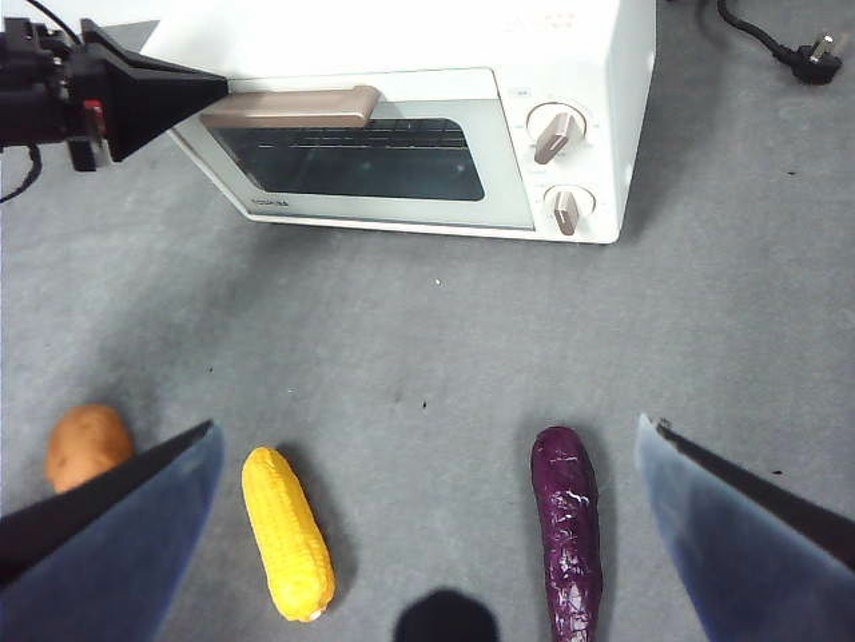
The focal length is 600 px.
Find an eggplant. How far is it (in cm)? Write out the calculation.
Location: (569, 528)
Endpoints: (542, 537), (598, 530)
Apparent size = sqrt((598 - 542)^2 + (537 - 530)^2) = 56 px
Real size ≈ 3.5 cm
Depth = focal length * real size / apparent size = 600 * 3.5 / 56 = 37.5 cm
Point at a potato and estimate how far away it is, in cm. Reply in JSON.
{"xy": [88, 446], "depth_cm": 49.0}
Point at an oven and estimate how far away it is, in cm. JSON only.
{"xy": [441, 121], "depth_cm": 40.6}
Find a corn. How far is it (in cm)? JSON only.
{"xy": [287, 531], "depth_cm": 41.7}
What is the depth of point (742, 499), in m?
0.096
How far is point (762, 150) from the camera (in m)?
0.499
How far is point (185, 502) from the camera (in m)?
0.107
